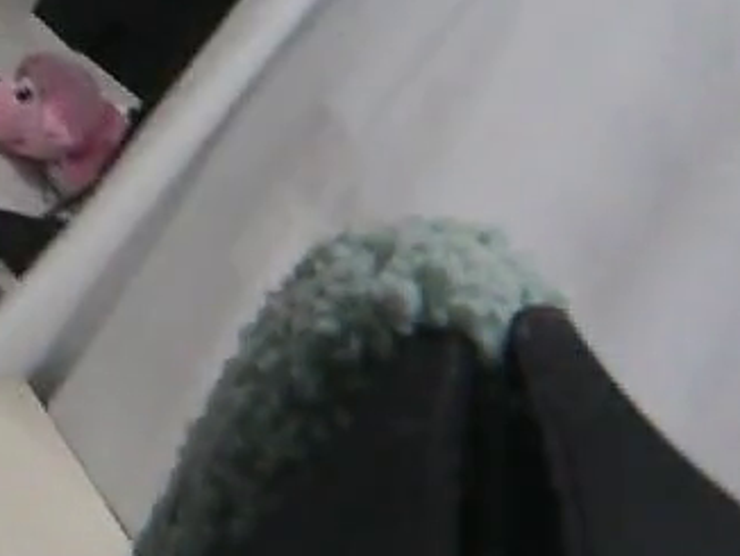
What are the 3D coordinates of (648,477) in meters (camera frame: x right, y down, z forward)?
(0.020, 0.014, 0.082)

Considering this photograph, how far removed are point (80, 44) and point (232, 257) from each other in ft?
1.94

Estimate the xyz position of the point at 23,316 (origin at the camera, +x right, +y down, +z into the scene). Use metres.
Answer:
(-0.279, 0.029, 0.945)

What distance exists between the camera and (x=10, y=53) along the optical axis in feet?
12.33

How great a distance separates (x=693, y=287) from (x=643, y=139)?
92 mm

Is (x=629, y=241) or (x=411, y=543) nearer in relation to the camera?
(x=411, y=543)

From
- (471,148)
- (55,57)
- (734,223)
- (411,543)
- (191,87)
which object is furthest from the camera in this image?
(55,57)

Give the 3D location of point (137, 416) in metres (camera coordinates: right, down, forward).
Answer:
(-0.182, 0.107, 0.923)

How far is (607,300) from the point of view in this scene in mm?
668

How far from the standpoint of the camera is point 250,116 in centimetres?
85.6

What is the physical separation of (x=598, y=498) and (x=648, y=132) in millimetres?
600

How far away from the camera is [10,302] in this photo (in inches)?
36.86

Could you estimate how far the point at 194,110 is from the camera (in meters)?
0.85

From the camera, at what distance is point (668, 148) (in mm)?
645

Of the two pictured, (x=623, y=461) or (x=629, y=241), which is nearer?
(x=623, y=461)

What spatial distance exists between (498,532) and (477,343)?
0.061ft

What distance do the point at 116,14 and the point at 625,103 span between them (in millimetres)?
819

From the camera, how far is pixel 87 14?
4.363 ft

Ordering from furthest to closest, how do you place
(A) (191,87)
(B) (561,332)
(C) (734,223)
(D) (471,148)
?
(A) (191,87) → (D) (471,148) → (C) (734,223) → (B) (561,332)

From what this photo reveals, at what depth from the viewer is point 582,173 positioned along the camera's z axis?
67.6cm

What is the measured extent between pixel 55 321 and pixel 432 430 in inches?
35.81

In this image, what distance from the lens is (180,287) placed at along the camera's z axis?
0.90m
